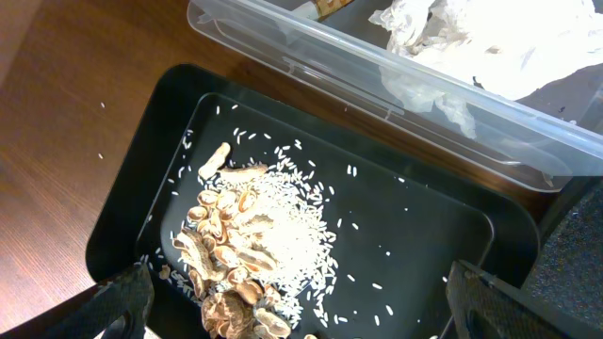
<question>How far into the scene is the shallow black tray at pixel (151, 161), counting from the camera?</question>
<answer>It's 10.2 inches away.</answer>
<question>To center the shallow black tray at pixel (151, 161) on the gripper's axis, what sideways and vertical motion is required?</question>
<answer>Shift 5.1 inches left and 1.4 inches down.</answer>
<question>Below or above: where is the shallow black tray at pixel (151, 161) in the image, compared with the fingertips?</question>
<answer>In the image, the shallow black tray at pixel (151, 161) is above the fingertips.</answer>
